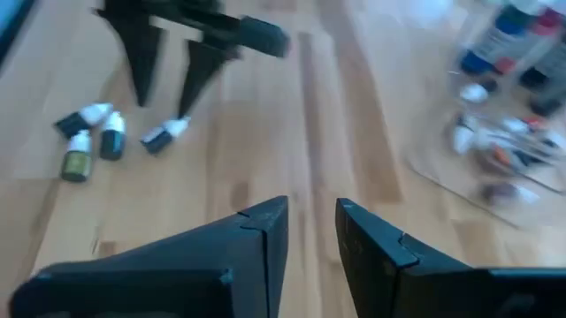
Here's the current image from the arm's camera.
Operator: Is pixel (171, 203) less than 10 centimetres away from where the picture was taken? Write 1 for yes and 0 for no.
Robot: 0
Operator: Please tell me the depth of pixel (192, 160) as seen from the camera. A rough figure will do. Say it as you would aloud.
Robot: twenty-seven centimetres
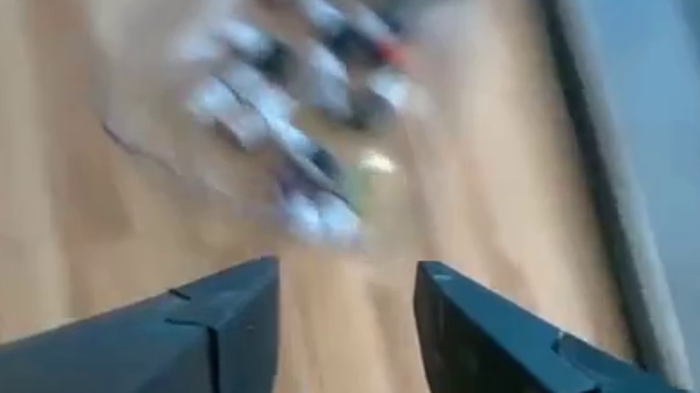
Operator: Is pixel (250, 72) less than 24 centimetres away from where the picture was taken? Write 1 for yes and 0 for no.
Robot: 0
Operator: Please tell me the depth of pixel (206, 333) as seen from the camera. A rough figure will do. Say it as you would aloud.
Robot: seven centimetres
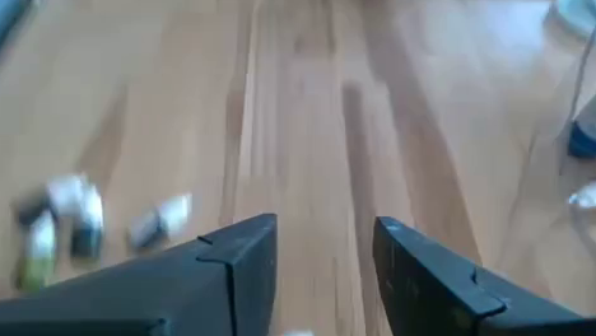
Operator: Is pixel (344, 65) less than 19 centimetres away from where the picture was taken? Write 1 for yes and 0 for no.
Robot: 0
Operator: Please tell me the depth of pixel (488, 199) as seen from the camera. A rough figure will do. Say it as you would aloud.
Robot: thirty-three centimetres
